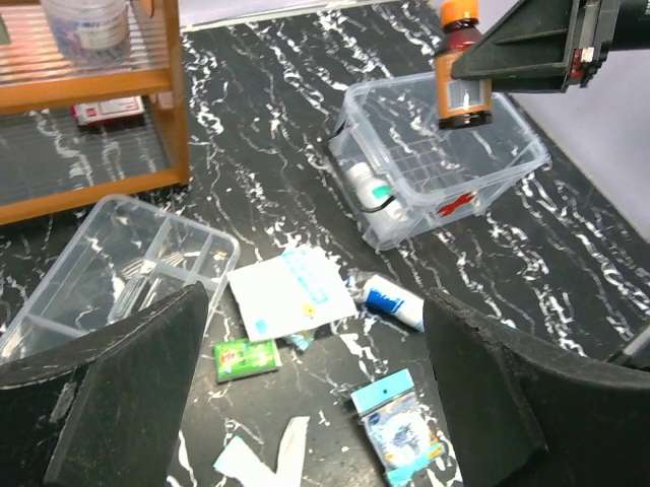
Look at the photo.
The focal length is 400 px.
So how far away from us is the surface at [413, 121] in this picture? No need to be exact.
59 centimeters
Which is the far one, the surface at [126, 90] or the surface at [514, 266]?
the surface at [514, 266]
Depth of the surface at [99, 106] from the viewer? No need to be exact.
46 centimeters
Which lies at the greater depth: the surface at [290, 241] or the surface at [44, 439]?
the surface at [290, 241]
Given 20 centimeters, is the surface at [242, 347] nearer the camera than that? Yes or no?
no
The surface at [413, 121] and the surface at [44, 439]: distance? No need to be exact.
60 centimeters
How far is the surface at [99, 106] located from the surface at [290, 241]? No need to be exact.
28 centimeters
